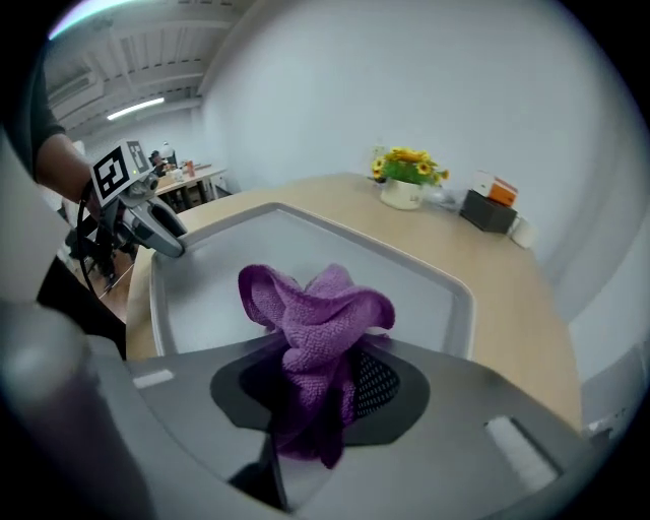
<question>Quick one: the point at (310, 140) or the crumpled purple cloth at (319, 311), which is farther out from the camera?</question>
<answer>the point at (310, 140)</answer>
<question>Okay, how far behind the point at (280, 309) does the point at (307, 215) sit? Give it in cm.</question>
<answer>17.8 cm</answer>
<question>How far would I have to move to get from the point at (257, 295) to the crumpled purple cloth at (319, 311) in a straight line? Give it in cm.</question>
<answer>5.1 cm</answer>
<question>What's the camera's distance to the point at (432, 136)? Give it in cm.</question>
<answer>48.8 cm</answer>
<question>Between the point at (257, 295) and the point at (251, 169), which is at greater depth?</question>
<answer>the point at (251, 169)</answer>
